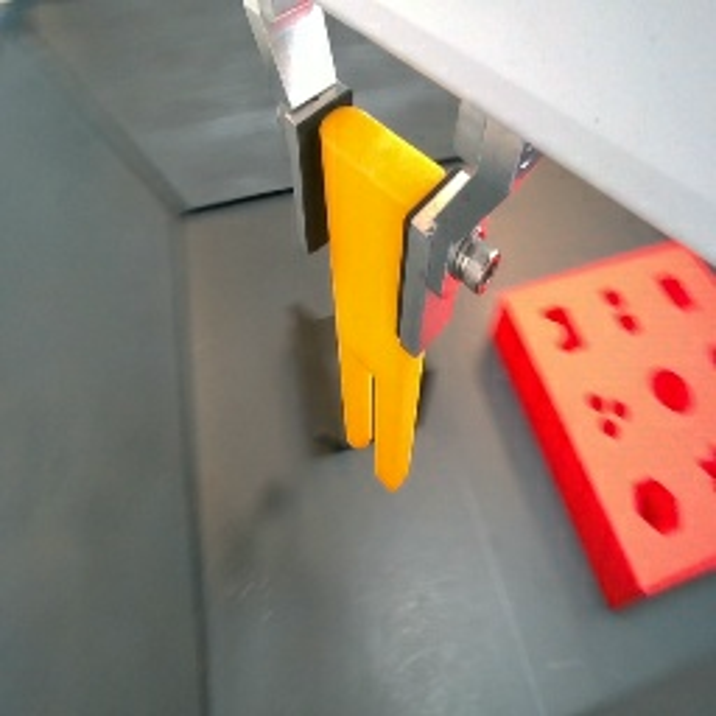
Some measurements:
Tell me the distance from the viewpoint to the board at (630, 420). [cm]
~38.4 cm

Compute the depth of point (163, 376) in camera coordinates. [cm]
~42.5 cm

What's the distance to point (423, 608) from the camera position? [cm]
~36.2 cm

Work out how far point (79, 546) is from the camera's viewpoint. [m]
~0.308 m

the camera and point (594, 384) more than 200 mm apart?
yes

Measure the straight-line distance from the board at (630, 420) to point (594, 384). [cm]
~3.7 cm

